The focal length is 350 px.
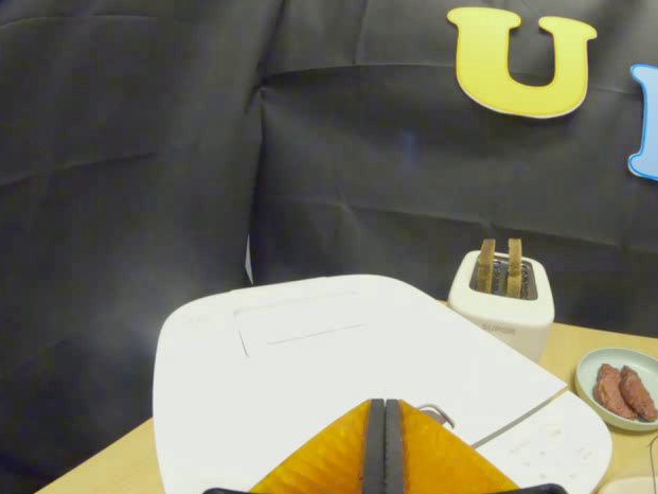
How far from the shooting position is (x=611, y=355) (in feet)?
1.349

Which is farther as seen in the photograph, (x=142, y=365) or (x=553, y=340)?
(x=142, y=365)

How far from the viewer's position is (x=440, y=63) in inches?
25.64

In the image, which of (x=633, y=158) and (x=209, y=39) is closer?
(x=633, y=158)

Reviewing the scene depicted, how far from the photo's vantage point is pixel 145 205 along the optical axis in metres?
0.755

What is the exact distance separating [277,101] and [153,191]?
456mm

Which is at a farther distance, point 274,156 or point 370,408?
point 274,156

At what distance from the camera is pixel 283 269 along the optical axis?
101.7cm

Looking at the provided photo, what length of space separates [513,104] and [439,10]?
14.08 inches

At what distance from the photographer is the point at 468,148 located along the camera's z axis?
671mm

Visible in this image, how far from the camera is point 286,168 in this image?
930 millimetres

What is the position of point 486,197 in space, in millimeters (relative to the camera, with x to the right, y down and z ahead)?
(343, -127, 678)

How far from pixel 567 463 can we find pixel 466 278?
353mm

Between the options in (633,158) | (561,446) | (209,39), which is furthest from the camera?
(209,39)

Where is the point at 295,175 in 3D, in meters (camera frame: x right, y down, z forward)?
(-0.097, -0.224, 0.917)

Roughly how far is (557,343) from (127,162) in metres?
1.027

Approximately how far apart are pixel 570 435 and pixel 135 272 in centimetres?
89.9

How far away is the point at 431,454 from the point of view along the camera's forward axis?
9.3cm

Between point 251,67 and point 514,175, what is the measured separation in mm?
806

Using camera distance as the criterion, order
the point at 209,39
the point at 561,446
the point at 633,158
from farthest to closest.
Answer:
1. the point at 209,39
2. the point at 633,158
3. the point at 561,446

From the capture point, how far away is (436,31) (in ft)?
2.089

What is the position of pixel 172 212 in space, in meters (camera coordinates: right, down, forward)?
(-0.415, -0.104, 0.821)

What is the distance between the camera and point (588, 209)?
55.7 centimetres
